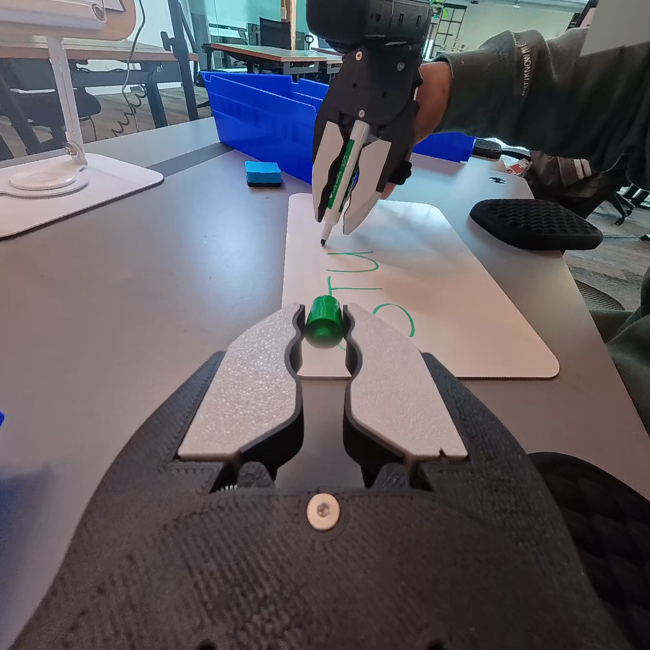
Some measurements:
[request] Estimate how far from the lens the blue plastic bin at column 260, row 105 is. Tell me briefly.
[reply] Approximately 0.424 m.
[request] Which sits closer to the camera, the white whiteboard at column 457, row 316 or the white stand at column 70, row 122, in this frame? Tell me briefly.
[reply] The white whiteboard, I think.
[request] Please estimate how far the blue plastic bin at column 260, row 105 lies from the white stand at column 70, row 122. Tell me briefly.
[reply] ~0.252 m
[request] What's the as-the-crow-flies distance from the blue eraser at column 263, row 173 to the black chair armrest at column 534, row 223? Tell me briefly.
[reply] That's roughly 0.395 m.
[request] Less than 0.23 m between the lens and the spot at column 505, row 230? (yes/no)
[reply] no
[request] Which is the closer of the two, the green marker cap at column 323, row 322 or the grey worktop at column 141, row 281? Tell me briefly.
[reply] The green marker cap.
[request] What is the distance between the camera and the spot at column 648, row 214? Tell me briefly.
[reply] The spot at column 648, row 214 sits about 2.783 m away.
